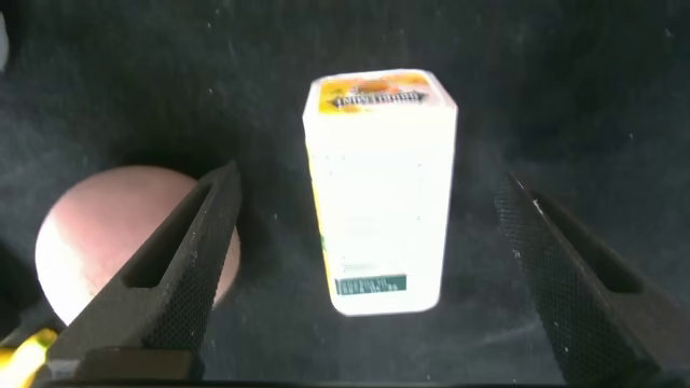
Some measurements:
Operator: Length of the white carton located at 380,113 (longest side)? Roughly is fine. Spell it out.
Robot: eight centimetres
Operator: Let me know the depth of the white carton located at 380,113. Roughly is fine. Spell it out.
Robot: nine centimetres
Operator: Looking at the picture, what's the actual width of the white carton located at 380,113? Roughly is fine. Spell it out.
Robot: four centimetres
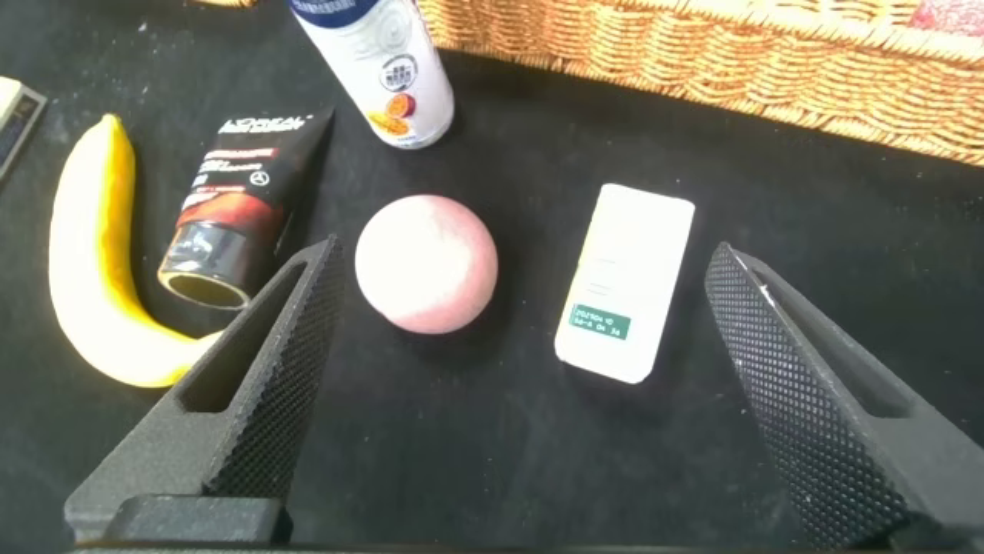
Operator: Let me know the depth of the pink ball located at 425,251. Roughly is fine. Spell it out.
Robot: twenty-two centimetres
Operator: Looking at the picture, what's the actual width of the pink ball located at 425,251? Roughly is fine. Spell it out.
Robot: seven centimetres
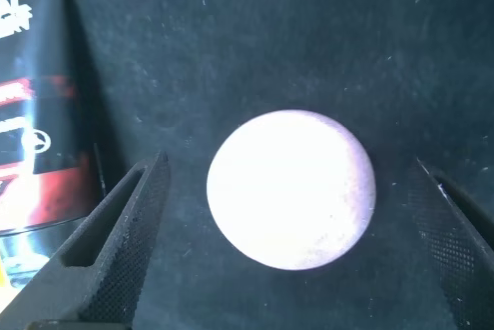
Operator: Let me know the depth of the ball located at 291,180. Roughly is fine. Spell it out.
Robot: eleven centimetres
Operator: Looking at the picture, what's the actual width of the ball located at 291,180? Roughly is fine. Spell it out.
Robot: seven centimetres
